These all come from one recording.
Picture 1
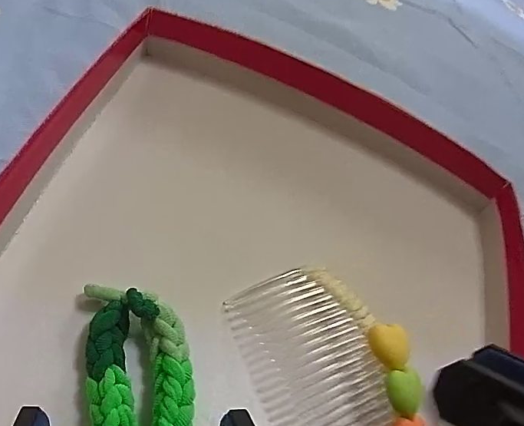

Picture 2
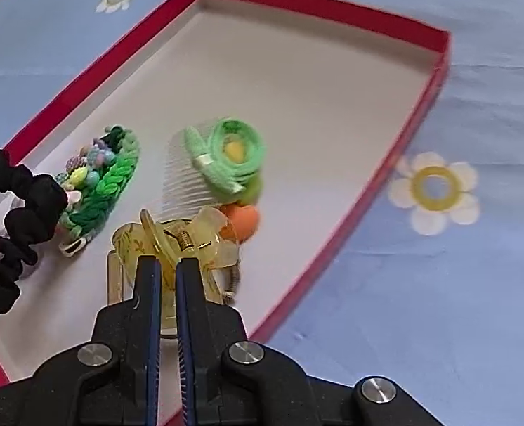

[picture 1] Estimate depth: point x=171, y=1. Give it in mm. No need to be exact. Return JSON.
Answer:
{"estimate_mm": 265}
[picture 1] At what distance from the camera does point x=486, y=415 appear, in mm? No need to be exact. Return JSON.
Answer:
{"estimate_mm": 113}
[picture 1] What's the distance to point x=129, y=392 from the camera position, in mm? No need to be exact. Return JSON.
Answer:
{"estimate_mm": 123}
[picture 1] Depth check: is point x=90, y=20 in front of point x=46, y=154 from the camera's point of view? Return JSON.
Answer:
{"estimate": false}
